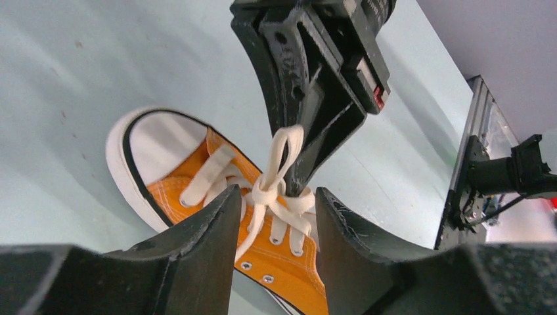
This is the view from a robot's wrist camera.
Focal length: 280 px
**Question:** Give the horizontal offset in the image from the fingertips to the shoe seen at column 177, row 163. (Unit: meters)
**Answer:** left by 0.066 meters

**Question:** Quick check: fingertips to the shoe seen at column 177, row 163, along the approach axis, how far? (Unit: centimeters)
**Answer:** 3.5 centimeters

